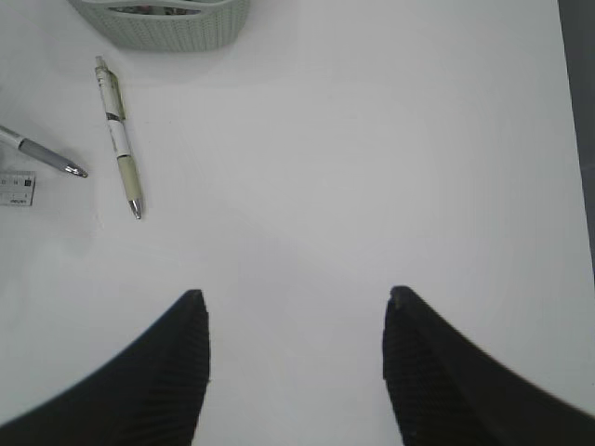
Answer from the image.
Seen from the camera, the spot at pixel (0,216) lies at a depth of 15.0 inches.
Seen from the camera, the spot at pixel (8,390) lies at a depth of 14.3 inches.
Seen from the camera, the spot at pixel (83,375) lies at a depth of 14.6 inches.
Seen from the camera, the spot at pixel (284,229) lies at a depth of 16.0 inches.
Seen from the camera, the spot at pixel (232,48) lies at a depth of 16.9 inches.
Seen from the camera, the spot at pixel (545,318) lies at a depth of 16.5 inches.
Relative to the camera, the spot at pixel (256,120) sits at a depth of 16.5 inches.
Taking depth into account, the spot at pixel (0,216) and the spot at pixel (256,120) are 9.0 inches apart.
